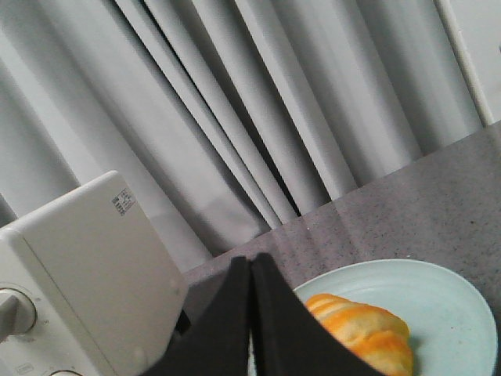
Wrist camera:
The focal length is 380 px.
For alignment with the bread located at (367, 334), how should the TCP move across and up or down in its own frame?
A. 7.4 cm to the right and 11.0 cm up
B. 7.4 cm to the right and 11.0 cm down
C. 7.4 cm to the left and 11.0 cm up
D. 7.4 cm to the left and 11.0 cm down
B. 7.4 cm to the right and 11.0 cm down
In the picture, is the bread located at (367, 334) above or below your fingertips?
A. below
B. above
A. below
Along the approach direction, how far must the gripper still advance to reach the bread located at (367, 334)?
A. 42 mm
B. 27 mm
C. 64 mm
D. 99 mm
D. 99 mm
